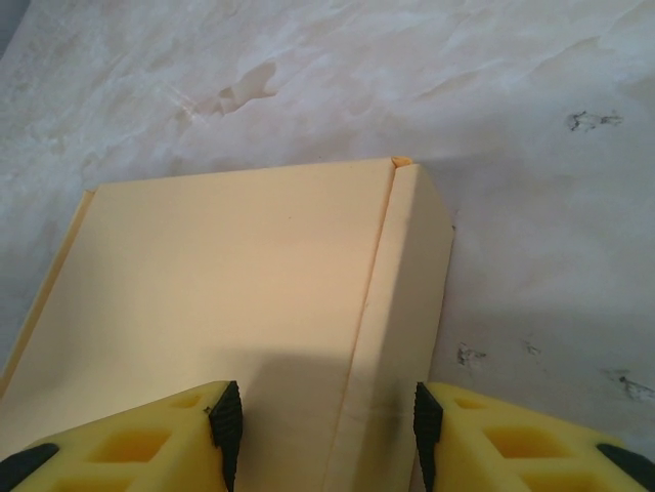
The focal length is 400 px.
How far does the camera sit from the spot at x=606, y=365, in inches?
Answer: 3.7 inches
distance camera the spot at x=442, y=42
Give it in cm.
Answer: 15.8 centimetres
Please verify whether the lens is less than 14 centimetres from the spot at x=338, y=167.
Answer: Yes
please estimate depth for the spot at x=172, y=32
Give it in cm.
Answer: 29.4 centimetres
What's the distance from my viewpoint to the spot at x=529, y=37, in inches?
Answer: 5.5 inches
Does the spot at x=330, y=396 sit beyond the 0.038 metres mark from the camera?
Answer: Yes
